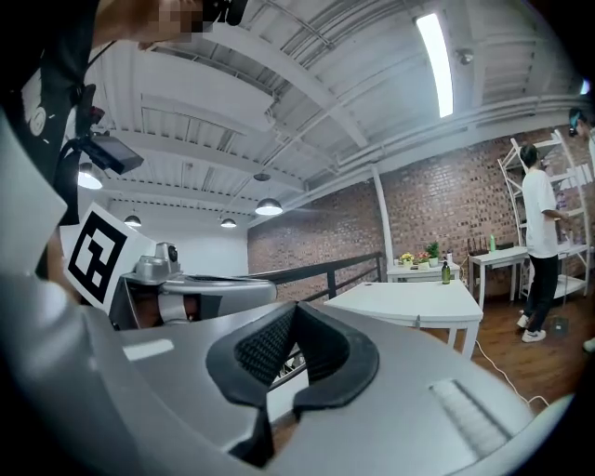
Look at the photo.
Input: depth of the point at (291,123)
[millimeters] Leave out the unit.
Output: 1682
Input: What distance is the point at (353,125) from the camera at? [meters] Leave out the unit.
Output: 1.442
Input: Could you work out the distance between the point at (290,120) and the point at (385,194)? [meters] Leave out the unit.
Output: 1.620
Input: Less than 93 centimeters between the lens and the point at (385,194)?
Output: No.
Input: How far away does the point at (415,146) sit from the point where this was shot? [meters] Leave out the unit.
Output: 1.206
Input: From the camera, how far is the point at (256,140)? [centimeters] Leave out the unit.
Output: 189.6
